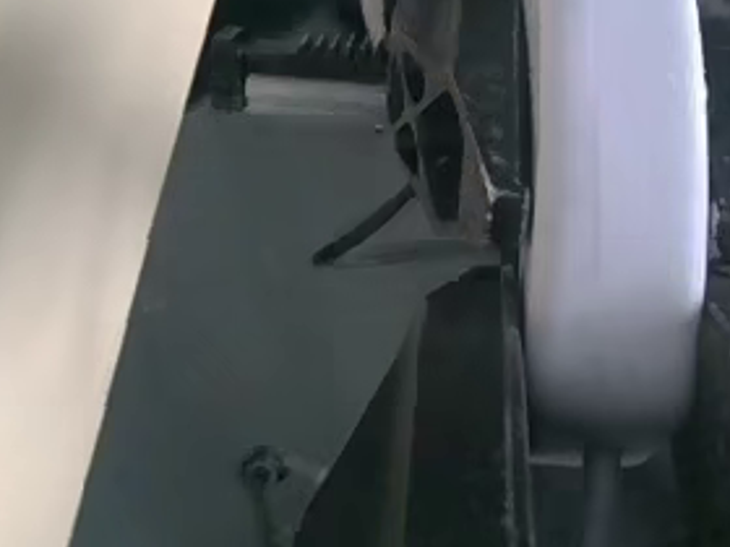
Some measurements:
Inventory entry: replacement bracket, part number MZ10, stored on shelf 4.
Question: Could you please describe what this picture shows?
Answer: A dim, blurry close-up shows a grey surface with dark mechanical-looking parts, a large rounded white object on the right and a pale slanted area on the left.

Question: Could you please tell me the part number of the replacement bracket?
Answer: MZ10

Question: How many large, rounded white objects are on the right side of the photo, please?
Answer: One

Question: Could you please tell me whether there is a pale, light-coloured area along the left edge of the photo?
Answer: Yes, there is a pale area along the left edge.

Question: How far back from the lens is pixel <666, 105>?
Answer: 7.9 centimetres

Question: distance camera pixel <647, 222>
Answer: 7.7 centimetres

